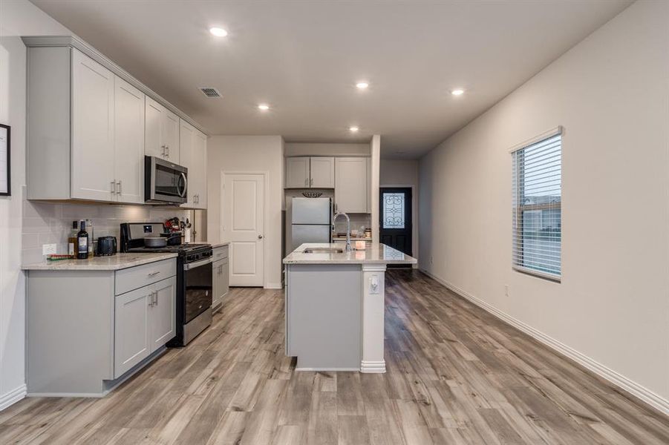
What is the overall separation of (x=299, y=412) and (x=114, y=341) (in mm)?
1331

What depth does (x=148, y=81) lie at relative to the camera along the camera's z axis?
12.0ft

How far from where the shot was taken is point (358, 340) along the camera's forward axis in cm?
265

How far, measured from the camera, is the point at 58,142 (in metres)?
2.27

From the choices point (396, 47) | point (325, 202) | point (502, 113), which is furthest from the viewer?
point (325, 202)

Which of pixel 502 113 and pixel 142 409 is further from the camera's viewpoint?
pixel 502 113

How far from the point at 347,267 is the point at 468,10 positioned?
6.75 feet

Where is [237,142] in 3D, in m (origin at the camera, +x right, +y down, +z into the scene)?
(-1.68, -1.40, 5.84)

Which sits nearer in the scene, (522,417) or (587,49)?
(522,417)

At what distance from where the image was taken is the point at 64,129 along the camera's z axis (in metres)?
2.27

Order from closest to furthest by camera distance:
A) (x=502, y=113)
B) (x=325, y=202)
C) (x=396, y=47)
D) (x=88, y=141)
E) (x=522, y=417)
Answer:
(x=522, y=417), (x=88, y=141), (x=396, y=47), (x=502, y=113), (x=325, y=202)

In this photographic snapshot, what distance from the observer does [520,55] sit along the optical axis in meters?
3.00

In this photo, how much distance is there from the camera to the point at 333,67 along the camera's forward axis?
3.26 meters

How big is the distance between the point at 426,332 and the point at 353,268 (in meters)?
1.41

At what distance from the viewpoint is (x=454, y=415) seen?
2010 millimetres

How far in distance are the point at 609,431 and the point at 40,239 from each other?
148 inches

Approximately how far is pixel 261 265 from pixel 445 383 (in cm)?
393

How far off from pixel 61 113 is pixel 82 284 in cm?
116

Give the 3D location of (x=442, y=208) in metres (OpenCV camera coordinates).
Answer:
(2.02, -0.26, 6.34)

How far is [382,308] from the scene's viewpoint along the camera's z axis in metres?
2.64

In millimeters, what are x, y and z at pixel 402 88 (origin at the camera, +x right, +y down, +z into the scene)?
(752, -1491, 3750)

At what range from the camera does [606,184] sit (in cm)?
251
